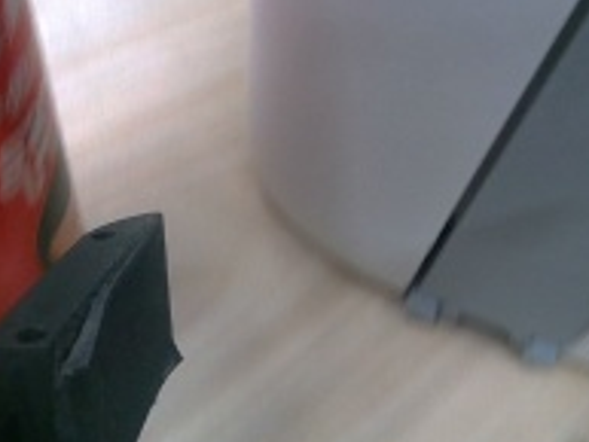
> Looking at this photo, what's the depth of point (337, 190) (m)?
about 0.145 meters
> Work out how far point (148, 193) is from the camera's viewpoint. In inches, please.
about 7.1 inches
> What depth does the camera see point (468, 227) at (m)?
about 0.128 meters
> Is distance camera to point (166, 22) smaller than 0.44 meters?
yep
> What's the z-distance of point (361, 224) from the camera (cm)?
about 15.1 centimeters
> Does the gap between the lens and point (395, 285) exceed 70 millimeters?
yep
